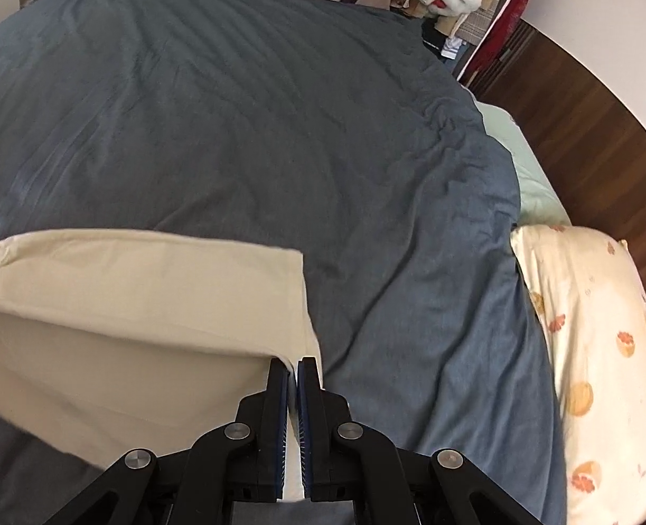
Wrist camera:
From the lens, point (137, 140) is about 0.368 m away.
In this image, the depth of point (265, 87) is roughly 0.525 m.
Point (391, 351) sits 0.354 m from the camera.
